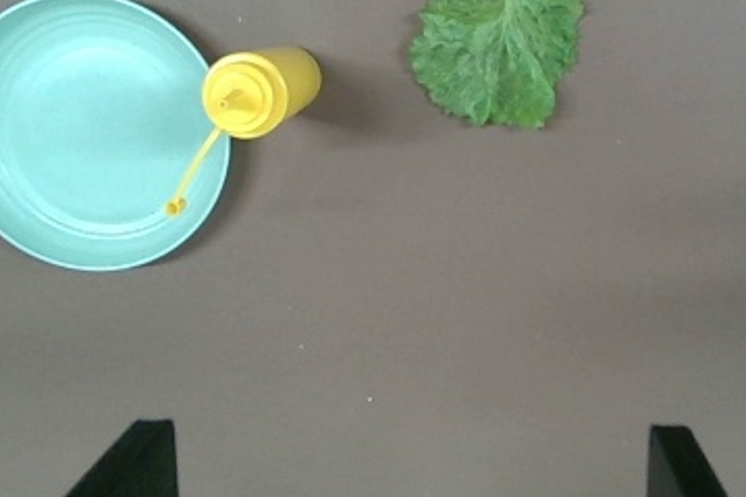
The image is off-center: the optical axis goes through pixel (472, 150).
Report the vector from the camera to the lettuce leaf as three numbers in inches, with axes x right, y down, z forward.
[0.8, -3.2, 22.3]
What are the components, in inches, of the vector that starts at the fingertips and ends at the yellow squeeze bottle? Use camera axes x right, y down, z forward.
[-4.0, -3.6, 10.6]
